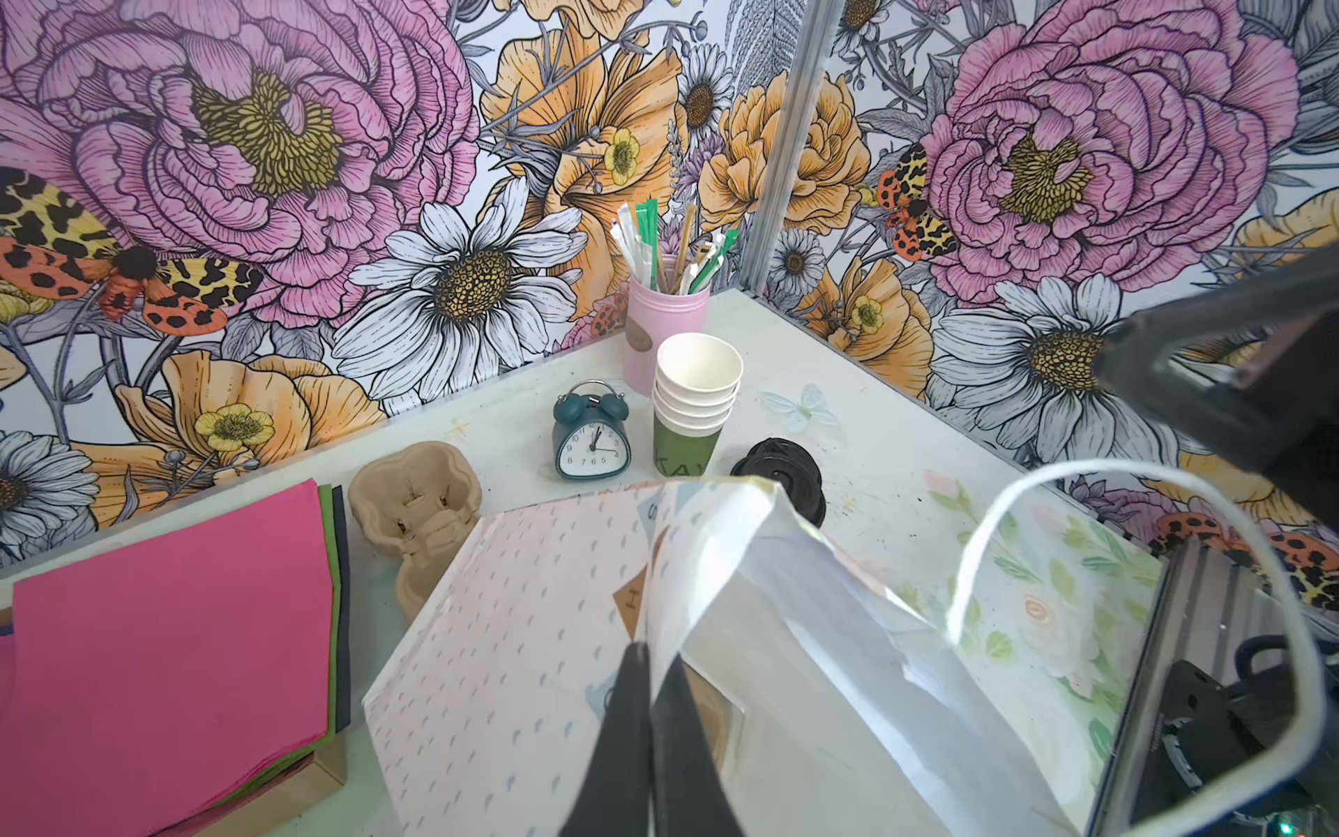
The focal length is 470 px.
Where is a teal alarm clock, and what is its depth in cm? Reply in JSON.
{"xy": [593, 451], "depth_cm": 53.1}
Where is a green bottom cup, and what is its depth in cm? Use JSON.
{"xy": [681, 451], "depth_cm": 51.1}
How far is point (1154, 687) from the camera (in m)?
0.45
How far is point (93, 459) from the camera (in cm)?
43.8
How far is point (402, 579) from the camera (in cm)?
38.7
